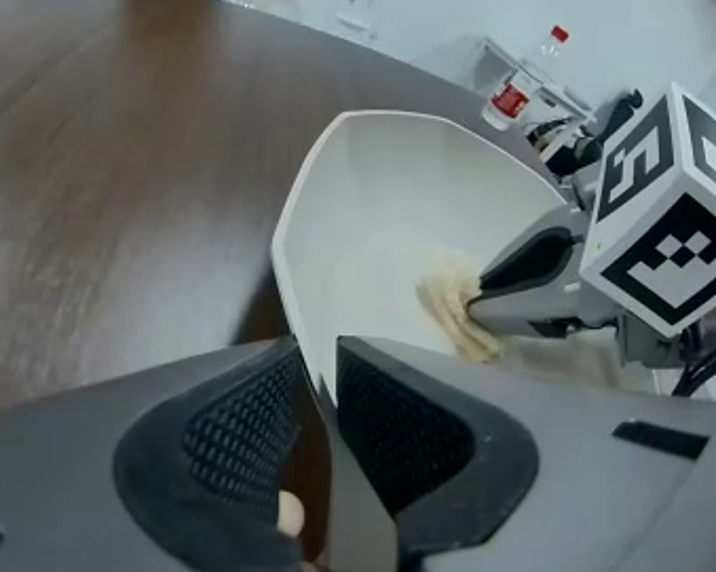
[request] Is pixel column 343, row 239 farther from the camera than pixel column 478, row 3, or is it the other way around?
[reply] Pixel column 478, row 3.
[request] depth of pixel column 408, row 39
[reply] ~1917 millimetres.
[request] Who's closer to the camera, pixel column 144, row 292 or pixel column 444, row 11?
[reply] Pixel column 144, row 292.
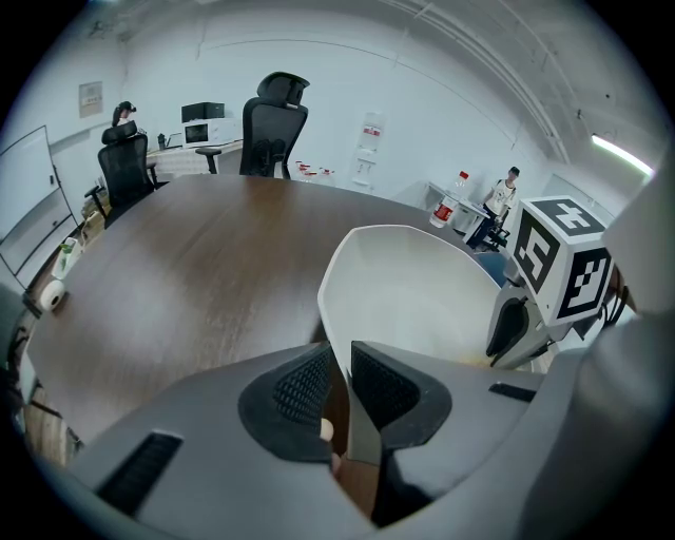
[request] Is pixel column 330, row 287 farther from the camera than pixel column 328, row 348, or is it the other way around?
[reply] Pixel column 330, row 287.
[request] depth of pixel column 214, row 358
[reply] ~138 millimetres.
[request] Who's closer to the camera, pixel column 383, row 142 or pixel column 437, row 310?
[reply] Pixel column 437, row 310.
